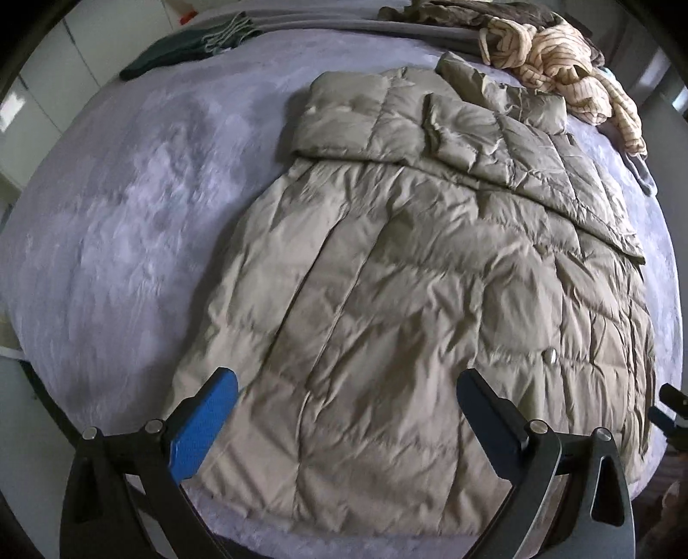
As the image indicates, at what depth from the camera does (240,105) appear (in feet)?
0.92

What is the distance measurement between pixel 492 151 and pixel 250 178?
0.852 feet

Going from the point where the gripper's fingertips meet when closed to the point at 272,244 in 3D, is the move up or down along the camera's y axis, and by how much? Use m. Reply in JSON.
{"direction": "up", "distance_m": 0.072}

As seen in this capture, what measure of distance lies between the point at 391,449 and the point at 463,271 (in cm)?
14.0

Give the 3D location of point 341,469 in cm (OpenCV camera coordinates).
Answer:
(-0.2, 11.4, 14.5)

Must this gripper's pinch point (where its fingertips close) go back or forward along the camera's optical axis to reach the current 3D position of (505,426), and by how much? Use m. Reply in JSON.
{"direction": "back", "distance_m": 0.066}

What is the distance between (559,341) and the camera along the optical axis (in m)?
0.17

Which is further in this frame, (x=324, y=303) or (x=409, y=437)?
(x=324, y=303)

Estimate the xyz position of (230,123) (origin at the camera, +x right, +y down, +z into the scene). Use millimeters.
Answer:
(-150, -222, 270)

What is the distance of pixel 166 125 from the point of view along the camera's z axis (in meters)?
0.27

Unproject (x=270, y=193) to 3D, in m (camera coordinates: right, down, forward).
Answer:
(-0.067, -0.090, 0.221)

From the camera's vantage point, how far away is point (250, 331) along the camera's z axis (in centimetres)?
18.9

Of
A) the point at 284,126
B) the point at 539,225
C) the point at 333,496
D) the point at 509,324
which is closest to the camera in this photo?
the point at 333,496

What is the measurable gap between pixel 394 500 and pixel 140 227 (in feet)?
1.15

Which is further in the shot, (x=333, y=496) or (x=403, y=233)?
(x=403, y=233)

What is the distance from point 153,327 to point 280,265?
5.40 inches

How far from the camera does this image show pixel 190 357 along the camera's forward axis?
16.8cm

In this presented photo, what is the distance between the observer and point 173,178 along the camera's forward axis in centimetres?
24.8

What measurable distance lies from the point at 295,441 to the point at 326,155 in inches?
9.81

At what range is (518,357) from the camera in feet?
0.54

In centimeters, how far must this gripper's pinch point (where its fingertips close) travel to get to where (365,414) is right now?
5.7

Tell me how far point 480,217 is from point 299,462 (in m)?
0.25

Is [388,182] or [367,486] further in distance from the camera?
[388,182]

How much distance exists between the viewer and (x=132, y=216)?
23.1 cm

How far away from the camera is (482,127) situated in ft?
0.76

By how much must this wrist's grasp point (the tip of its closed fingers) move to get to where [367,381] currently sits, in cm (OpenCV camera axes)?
(1.5, 2.5, 4.1)

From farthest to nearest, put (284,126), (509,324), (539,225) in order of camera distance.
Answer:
(284,126), (539,225), (509,324)
